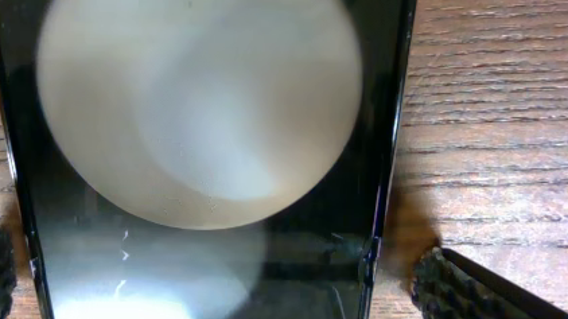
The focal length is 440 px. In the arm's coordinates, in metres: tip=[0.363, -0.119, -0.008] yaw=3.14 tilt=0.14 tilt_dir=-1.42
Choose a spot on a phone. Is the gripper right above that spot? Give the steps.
Phone: pixel (259, 287)
Where the gripper would land: (221, 265)
Gap right in the picture: about 0.009 m
Gap up in the picture: about -0.006 m
Picture right, in the arm's axes = (cos(yaw), sin(yaw)) = (cos(3.14), sin(3.14)) = (-1.000, 0.002)
Picture up, in the arm's axes = (-sin(yaw), cos(yaw)) = (-0.002, -1.000)
Move = gap right * picture right + gap up * picture up = 0.009 * (-1.000, 0.002) + (-0.006) * (-0.002, -1.000) = (-0.009, 0.006) m
Target = tip + move = (0.363, -0.119) + (-0.009, 0.006) = (0.354, -0.113) m
Distance to move = sqrt((-0.009)^2 + 0.006^2) = 0.011 m
Lined up (within 0.02 m)? 0.011 < 0.02, so yes
